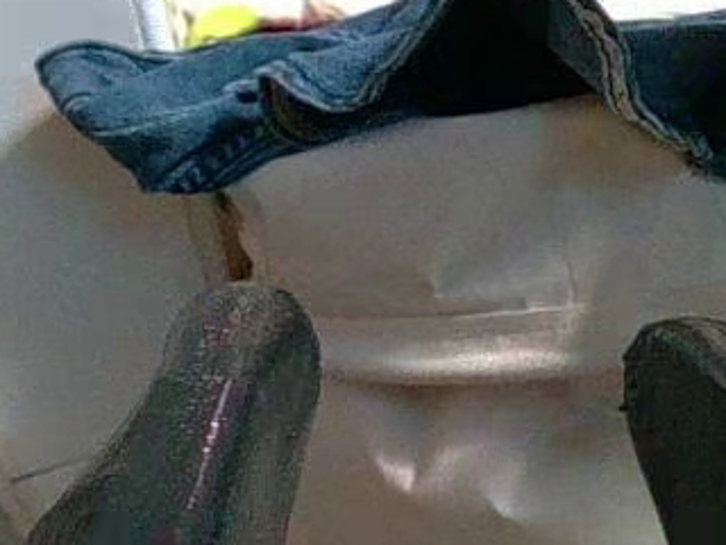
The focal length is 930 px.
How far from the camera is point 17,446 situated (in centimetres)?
38.6

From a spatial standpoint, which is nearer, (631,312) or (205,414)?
(205,414)

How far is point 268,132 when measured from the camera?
277mm

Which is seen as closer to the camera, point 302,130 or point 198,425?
point 198,425

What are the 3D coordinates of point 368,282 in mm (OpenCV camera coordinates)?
(2, 3, 284)

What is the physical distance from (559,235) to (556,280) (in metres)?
0.013

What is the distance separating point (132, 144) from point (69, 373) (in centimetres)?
13.9

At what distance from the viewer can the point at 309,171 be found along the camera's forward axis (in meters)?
0.276

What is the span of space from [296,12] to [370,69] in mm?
209

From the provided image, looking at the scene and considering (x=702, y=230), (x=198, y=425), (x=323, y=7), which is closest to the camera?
(x=198, y=425)

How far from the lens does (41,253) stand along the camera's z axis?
0.333m

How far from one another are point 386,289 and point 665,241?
0.083 meters

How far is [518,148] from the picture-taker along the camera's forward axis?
26.4cm

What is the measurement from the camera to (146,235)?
0.337 m

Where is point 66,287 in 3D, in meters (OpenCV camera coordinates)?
(-0.109, 0.005, 0.344)

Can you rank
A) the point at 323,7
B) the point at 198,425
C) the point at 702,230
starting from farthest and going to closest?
the point at 323,7 > the point at 702,230 > the point at 198,425

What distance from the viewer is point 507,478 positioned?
0.953 ft

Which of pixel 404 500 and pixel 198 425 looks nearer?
pixel 198 425

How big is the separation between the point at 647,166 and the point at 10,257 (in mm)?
218

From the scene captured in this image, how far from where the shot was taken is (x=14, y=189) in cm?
31.3

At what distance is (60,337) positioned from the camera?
35.8 cm

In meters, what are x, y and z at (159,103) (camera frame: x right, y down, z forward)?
(-0.060, -0.050, 0.276)

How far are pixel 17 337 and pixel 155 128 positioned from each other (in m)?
0.128
